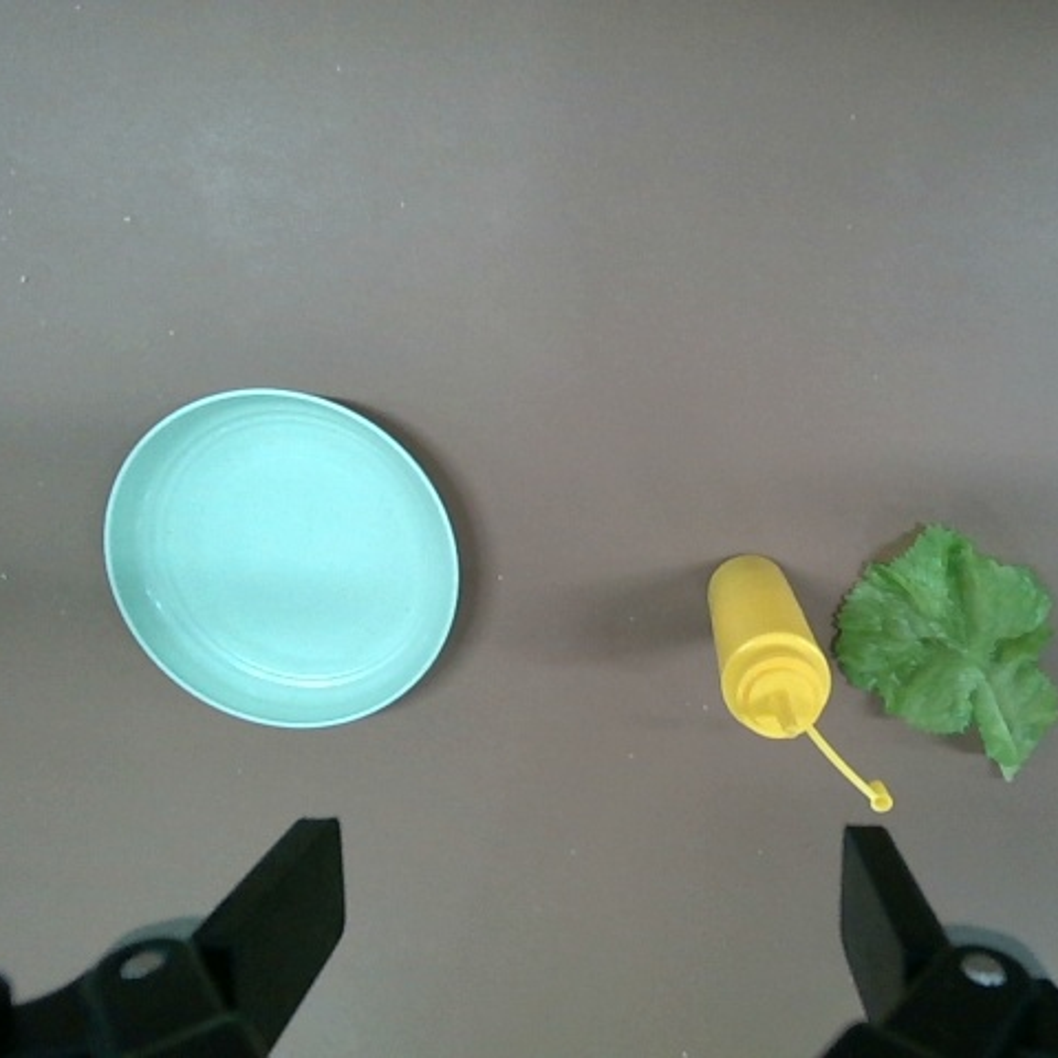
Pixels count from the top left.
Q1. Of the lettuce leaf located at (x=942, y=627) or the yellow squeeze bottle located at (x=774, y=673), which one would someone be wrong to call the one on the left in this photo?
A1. the lettuce leaf

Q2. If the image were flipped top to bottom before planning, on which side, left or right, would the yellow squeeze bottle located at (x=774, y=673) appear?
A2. right

